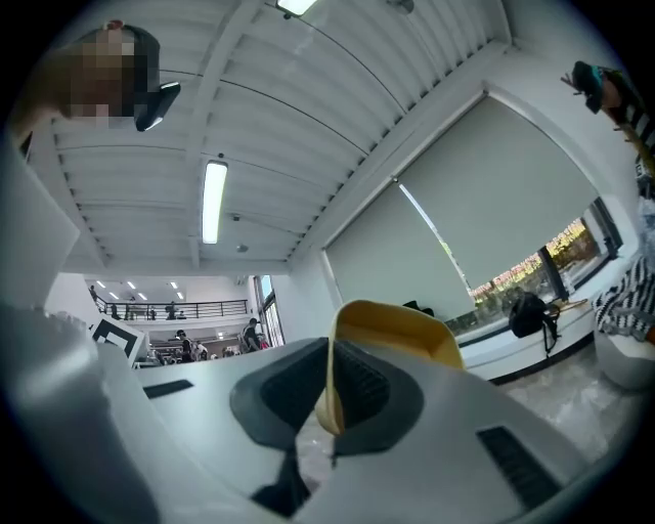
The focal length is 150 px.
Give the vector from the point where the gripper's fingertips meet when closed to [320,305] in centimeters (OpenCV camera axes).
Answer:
(-19.9, 70.1, 258.3)

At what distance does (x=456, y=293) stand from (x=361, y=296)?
125.3 centimetres

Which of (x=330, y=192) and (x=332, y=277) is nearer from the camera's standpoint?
(x=330, y=192)

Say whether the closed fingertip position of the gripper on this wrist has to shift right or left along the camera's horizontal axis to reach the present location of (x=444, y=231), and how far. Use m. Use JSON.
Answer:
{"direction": "right", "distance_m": 1.185}

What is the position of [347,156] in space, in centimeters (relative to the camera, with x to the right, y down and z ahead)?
(19.1, -137.0, 173.2)

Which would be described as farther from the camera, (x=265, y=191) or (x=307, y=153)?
(x=265, y=191)

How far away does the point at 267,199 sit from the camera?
6.288 ft

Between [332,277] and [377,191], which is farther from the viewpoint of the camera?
[332,277]

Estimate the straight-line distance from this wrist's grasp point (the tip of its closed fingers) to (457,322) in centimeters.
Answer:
182.1

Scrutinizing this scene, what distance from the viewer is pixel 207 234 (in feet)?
5.209

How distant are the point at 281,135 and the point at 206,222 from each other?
1261 millimetres

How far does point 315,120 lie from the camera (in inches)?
48.42

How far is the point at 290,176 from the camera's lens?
1743mm

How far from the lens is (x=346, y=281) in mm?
2460

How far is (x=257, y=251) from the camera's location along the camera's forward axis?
2.847 metres

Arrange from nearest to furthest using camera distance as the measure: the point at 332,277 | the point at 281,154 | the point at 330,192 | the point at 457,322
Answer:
the point at 457,322 < the point at 281,154 < the point at 330,192 < the point at 332,277

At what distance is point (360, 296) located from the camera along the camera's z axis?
7.314 feet

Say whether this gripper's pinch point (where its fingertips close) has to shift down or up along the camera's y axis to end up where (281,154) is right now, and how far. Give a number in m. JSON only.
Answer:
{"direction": "up", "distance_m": 1.260}

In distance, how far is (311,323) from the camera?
2891 mm

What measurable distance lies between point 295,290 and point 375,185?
2.610m

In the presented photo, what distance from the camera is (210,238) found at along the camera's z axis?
1666mm

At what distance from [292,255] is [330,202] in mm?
1529

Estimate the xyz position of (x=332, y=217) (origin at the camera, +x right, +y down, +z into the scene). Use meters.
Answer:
(-0.005, -0.721, 2.363)

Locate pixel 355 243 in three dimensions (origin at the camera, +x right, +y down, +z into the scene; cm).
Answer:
(35.7, -31.1, 233.7)

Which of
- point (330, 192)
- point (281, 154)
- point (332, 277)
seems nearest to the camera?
point (281, 154)

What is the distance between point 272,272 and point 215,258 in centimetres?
121.4

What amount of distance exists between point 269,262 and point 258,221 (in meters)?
1.280
